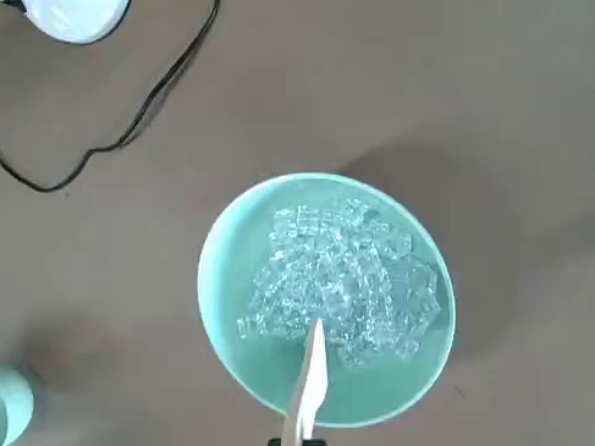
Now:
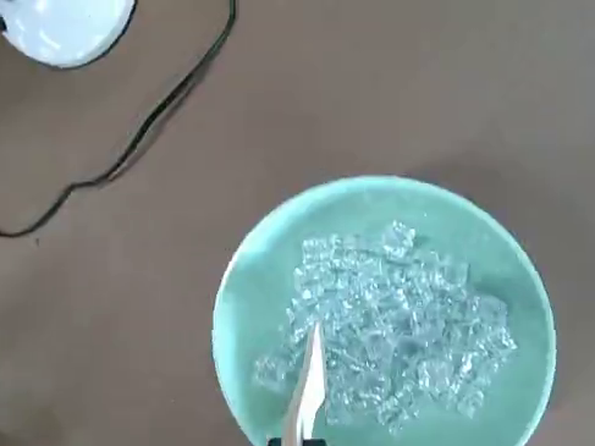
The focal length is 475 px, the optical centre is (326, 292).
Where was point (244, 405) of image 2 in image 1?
[226, 344]
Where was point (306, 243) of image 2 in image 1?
[277, 213]
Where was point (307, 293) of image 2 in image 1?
[279, 254]
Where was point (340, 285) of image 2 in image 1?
[306, 248]
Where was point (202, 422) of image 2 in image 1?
[205, 350]
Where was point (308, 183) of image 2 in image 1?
[286, 157]
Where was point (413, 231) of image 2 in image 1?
[366, 206]
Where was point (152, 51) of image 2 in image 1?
[150, 32]
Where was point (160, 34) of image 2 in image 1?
[157, 16]
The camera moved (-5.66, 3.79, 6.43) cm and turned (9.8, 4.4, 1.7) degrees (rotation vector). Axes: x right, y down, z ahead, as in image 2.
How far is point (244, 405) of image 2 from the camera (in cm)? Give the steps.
Same point in image 1: (226, 344)
Lens distortion: small
Corrected for the turn = (226, 344) rotated by (-9.8, -4.4, -1.7) degrees = (186, 434)
Shift in x = 186 − 244 = -58 px
Pixels from centre = 186 − 326 = -140 px
Depth = (focal length × move right − pixels from centre × move ahead) ÷ shift = (475 × (-5.66) − (-140) × 6.43) ÷ (-58) = (-2688.5 − (-900.2)) ÷ (-58) = -1788.3 ÷ (-58) = 30.8 cm
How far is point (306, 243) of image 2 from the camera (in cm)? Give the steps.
Same point in image 1: (277, 213)
Lens distortion: small
Corrected for the turn = (277, 213) rotated by (-9.8, -4.4, -1.7) degrees = (239, 297)
Shift in x = 239 − 306 = -67 px
Pixels from centre = 239 − 326 = -87 px
Depth = (focal length × move right − pixels from centre × move ahead) ÷ shift = (475 × (-5.66) − (-87) × 6.43) ÷ (-67) = (-2688.5 − (-559.41)) ÷ (-67) = -2129.09 ÷ (-67) = 31.8 cm
